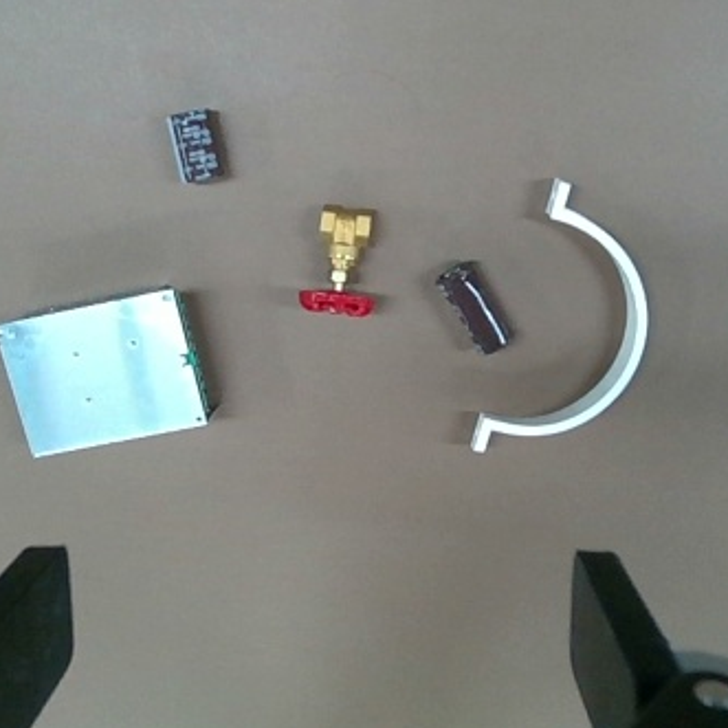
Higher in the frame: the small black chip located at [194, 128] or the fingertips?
the small black chip located at [194, 128]

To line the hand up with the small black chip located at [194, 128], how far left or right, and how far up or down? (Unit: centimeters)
left by 11.1, up by 12.4

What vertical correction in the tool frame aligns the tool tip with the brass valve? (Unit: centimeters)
up by 5.8

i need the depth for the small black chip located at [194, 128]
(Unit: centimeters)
57.0

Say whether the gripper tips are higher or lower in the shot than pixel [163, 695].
higher

